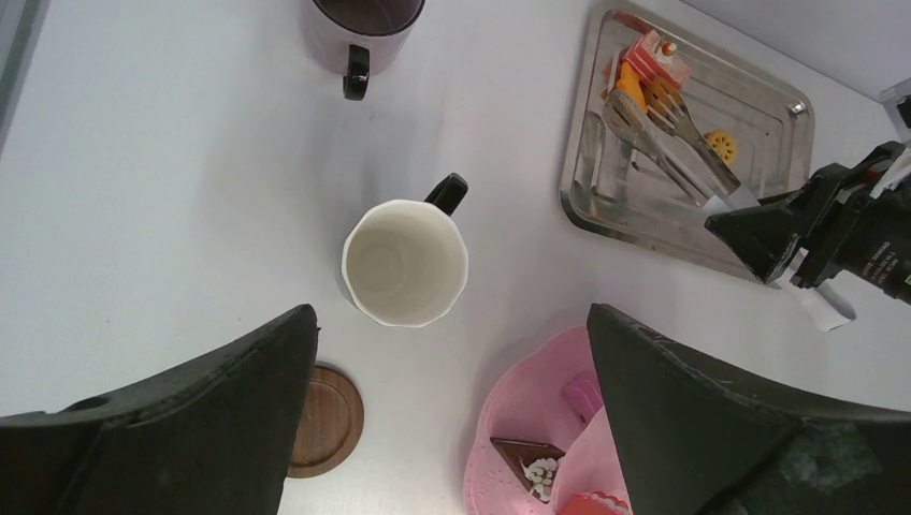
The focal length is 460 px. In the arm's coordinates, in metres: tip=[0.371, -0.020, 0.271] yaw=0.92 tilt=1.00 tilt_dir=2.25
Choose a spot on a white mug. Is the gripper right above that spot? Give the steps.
White mug: pixel (403, 251)
Going straight down, the gripper lands at: (370, 305)
Error right in the image ≈ 0.039 m
Error up in the image ≈ 0.044 m
Image right, in the arm's axes = (cos(yaw), sin(yaw)) = (cos(0.92), sin(0.92)) = (0.606, 0.796)
Image up, in the arm's axes = (-sin(yaw), cos(yaw)) = (-0.796, 0.606)
Move = error right × image right + error up × image up = 0.039 × (0.606, 0.796) + 0.044 × (-0.796, 0.606) = (-0.011, 0.058) m
Goal = tip + move = (0.371, -0.020) + (-0.011, 0.058) = (0.360, 0.038) m
Length of the move = √((-0.011)² + 0.058²) = 0.059 m
Lined up (within 0.02 m)? 0.059 ≥ 0.02, so no
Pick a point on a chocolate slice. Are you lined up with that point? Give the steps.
Chocolate slice: pixel (520, 453)
Going straight down, the gripper lands at: (370, 305)
Error right in the image ≈ 0.147 m
Error up in the image ≈ -0.137 m
Image right, in the arm's axes = (cos(yaw), sin(yaw)) = (cos(0.92), sin(0.92)) = (0.606, 0.796)
Image up, in the arm's axes = (-sin(yaw), cos(yaw)) = (-0.796, 0.606)
Move = error right × image right + error up × image up = 0.147 × (0.606, 0.796) + (-0.137) × (-0.796, 0.606) = (0.198, 0.034) m
Goal = tip + move = (0.371, -0.020) + (0.198, 0.034) = (0.569, 0.014) m
Length of the move = √(0.198² + 0.034²) = 0.201 m
Lined up (within 0.02 m)? 0.201 ≥ 0.02, so no
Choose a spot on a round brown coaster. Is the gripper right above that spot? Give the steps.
Round brown coaster: pixel (330, 428)
Going straight down, the gripper lands at: (370, 305)
Error right in the image ≈ -0.017 m
Error up in the image ≈ -0.103 m
Image right, in the arm's axes = (cos(yaw), sin(yaw)) = (cos(0.92), sin(0.92)) = (0.606, 0.796)
Image up, in the arm's axes = (-sin(yaw), cos(yaw)) = (-0.796, 0.606)
Move = error right × image right + error up × image up = -0.017 × (0.606, 0.796) + (-0.103) × (-0.796, 0.606) = (0.072, -0.076) m
Goal = tip + move = (0.371, -0.020) + (0.072, -0.076) = (0.443, -0.096) m
Length of the move = √(0.072² + (-0.076)²) = 0.105 m
Lined up (within 0.02 m)? 0.105 ≥ 0.02, so no
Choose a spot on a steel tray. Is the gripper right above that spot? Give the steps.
Steel tray: pixel (624, 203)
Going straight down, the gripper lands at: (370, 305)
Error right in the image ≈ 0.286 m
Error up in the image ≈ 0.103 m
Image right, in the arm's axes = (cos(yaw), sin(yaw)) = (cos(0.92), sin(0.92)) = (0.606, 0.796)
Image up, in the arm's axes = (-sin(yaw), cos(yaw)) = (-0.796, 0.606)
Move = error right × image right + error up × image up = 0.286 × (0.606, 0.796) + 0.103 × (-0.796, 0.606) = (0.091, 0.290) m
Goal = tip + move = (0.371, -0.020) + (0.091, 0.290) = (0.462, 0.270) m
Length of the move = √(0.091² + 0.290²) = 0.304 m
Lined up (within 0.02 m)? 0.304 ≥ 0.02, so no
